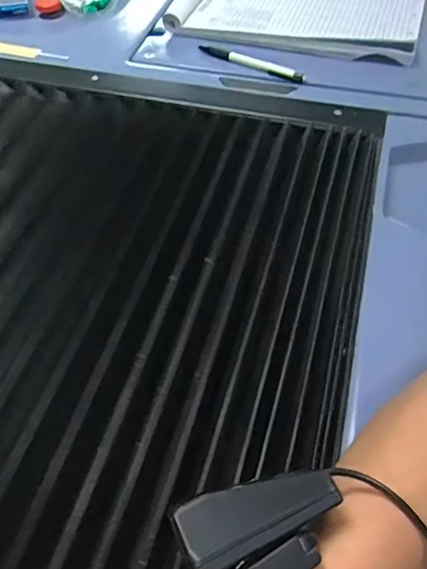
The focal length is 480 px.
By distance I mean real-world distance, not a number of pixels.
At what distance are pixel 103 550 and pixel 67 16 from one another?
70.0 centimetres

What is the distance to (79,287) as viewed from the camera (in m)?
0.383

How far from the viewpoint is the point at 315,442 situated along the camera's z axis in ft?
1.022

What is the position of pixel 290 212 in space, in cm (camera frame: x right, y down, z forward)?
(6.6, -6.2, 41.5)

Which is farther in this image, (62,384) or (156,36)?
(156,36)

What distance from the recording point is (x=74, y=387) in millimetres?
331

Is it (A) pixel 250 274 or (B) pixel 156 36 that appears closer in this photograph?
(A) pixel 250 274

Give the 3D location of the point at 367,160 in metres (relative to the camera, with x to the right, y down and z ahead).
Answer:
(0.146, -0.118, 0.457)

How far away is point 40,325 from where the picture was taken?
14.45 inches

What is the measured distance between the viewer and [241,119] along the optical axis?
1.592ft

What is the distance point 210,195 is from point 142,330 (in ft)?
0.479

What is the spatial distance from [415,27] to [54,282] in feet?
1.699

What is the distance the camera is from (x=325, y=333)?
0.356m

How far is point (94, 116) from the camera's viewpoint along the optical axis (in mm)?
509

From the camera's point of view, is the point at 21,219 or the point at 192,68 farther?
the point at 192,68

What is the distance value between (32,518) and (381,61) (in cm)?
55.3

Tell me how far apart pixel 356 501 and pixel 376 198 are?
27.4cm

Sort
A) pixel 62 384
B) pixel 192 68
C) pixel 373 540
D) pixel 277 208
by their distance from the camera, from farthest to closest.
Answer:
1. pixel 192 68
2. pixel 277 208
3. pixel 62 384
4. pixel 373 540

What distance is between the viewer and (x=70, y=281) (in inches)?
15.29

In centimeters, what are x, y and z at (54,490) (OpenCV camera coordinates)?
(-9.5, 12.4, 29.1)

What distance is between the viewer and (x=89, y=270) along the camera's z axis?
1.288 feet

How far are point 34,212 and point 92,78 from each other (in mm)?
205

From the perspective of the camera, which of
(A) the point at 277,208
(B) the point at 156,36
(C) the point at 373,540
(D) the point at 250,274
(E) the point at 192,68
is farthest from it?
(B) the point at 156,36
